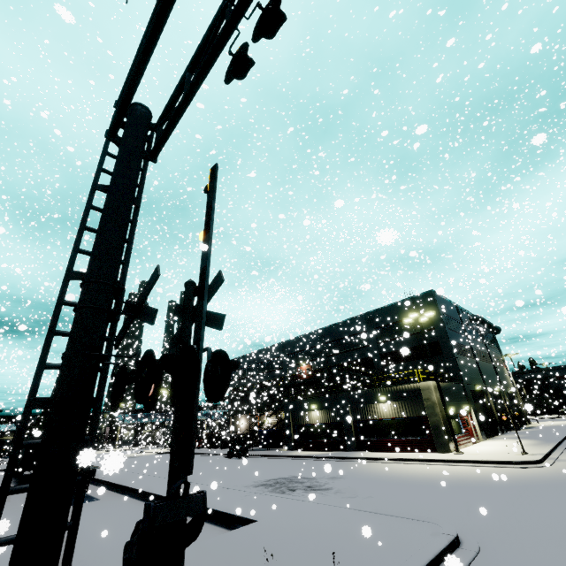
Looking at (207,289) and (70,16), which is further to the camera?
(207,289)

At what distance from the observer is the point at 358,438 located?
25547mm

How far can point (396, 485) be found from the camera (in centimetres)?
1345

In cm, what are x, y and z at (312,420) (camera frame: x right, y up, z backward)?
(311, -1442, -2967)

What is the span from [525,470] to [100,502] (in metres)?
22.7

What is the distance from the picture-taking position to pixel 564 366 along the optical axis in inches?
2894

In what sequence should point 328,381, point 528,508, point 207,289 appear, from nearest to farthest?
point 207,289
point 528,508
point 328,381

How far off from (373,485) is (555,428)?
3195cm

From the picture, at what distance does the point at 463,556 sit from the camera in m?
6.31

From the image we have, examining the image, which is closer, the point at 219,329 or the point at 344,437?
the point at 219,329

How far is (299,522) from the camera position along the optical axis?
8.70 metres

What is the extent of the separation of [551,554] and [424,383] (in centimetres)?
1720

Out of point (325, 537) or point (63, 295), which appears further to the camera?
point (325, 537)

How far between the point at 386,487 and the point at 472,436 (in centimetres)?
1707

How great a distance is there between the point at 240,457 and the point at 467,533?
26124 mm

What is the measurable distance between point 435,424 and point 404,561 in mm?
18398

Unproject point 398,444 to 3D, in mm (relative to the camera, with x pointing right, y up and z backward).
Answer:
(9373, -13108, -22984)

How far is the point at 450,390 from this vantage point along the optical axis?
81.8 feet

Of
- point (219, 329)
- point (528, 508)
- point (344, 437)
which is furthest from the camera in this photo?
point (344, 437)

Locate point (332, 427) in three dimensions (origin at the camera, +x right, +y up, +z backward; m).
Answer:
(4.85, -14.27, -27.94)

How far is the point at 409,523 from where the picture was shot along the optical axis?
7.88 m

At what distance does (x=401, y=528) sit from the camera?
7.61 m

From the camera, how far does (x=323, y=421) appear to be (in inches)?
1130
